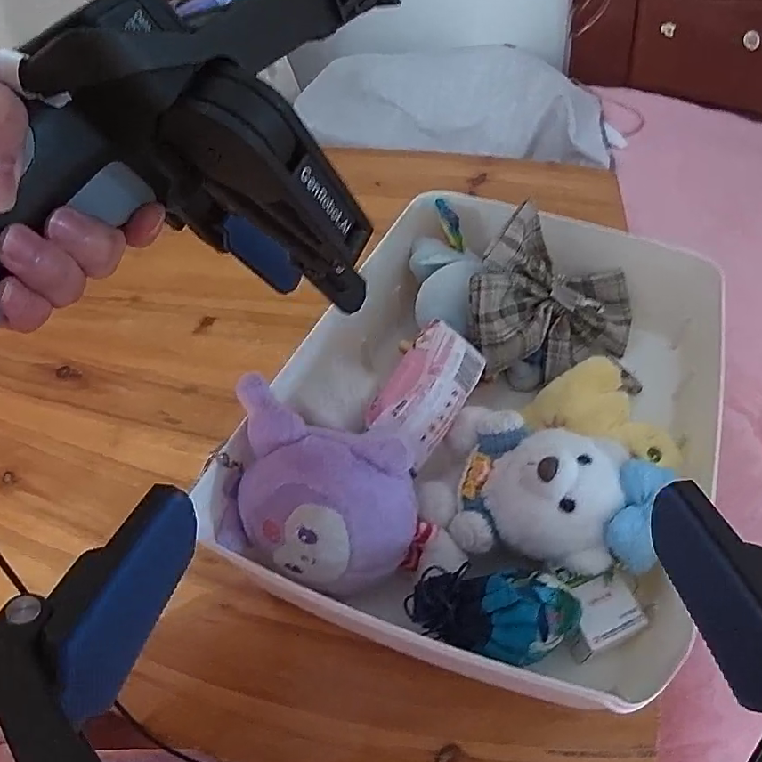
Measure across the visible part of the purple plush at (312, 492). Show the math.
Physical size ≈ 8.9 cm
Edges: (247, 465), (414, 536)
Size in pixels = √((414 − 247)² + (536 − 465)²) = 181 px
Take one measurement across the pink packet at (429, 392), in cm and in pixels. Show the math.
Physical size ≈ 4.3 cm
Edges: (396, 368), (458, 413)
Size in pixels = √((458 − 396)² + (413 − 368)²) = 77 px
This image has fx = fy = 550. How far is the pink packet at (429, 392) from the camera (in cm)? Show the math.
Depth = focal length × physical size ÷ size in pixels = 550 × 4.3 ÷ 77 = 30.7 cm
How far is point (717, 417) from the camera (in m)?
0.269
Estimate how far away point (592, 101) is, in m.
0.870
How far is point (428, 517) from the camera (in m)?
0.278
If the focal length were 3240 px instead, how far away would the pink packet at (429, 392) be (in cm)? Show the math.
Depth = focal length × physical size ÷ size in pixels = 3240 × 4.3 ÷ 77 = 180.9 cm
